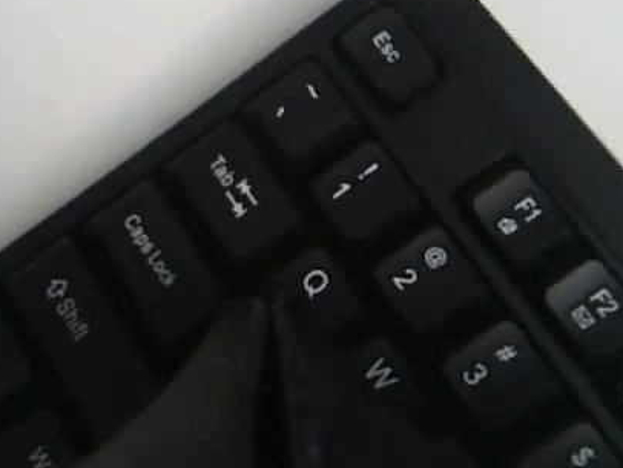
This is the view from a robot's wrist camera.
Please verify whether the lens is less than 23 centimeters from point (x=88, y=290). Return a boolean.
true
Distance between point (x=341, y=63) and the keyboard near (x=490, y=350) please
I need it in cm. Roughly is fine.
~6 centimeters
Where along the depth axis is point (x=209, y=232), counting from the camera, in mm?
~139 millimeters
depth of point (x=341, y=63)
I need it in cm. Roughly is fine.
~14 centimeters
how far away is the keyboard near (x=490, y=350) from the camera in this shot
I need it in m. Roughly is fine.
~0.13 meters
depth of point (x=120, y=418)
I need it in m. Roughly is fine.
~0.14 meters
